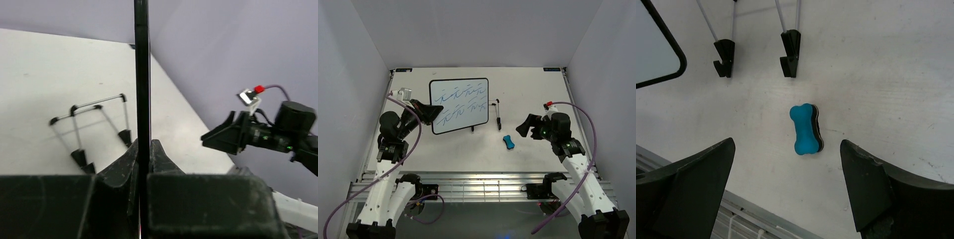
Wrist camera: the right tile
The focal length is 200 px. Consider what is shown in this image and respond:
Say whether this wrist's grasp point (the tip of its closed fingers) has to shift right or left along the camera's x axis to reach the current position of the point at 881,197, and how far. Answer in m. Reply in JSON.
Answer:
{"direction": "right", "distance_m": 0.043}

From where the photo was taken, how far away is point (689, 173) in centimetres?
9.0

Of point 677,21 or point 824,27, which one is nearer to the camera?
point 824,27

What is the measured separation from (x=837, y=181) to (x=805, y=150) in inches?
2.46

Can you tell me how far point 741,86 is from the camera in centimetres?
36.9

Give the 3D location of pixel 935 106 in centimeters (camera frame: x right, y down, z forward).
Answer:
(16.1, -1.8, 22.0)

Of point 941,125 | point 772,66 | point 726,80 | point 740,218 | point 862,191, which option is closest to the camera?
point 862,191

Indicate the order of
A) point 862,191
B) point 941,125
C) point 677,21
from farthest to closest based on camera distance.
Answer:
point 677,21, point 941,125, point 862,191

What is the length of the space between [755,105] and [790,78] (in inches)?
3.26

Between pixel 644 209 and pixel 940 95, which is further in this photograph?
pixel 940 95

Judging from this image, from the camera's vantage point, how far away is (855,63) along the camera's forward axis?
26.6cm

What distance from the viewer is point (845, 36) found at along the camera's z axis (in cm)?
27.4

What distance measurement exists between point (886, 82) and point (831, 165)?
0.435 ft

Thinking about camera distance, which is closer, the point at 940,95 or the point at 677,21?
the point at 940,95

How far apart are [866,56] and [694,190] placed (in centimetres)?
25.1

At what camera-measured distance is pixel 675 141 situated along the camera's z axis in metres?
0.47

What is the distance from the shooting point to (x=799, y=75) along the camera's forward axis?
1.012ft

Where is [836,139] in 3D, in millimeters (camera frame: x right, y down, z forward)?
(59, 24, 275)

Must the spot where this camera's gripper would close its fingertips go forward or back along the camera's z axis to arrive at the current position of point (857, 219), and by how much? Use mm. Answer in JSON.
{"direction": "back", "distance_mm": 38}

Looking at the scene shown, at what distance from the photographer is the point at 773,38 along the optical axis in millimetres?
336

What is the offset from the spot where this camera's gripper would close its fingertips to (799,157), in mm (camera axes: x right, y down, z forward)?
(13, 37, 154)

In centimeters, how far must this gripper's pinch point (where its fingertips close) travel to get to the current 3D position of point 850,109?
14.8

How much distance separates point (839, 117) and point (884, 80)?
2.98 inches

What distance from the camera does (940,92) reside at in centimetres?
21.8

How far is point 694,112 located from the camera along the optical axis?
17.19 inches

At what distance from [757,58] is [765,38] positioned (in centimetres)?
3.6

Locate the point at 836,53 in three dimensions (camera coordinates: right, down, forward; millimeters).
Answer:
(60, -99, 279)
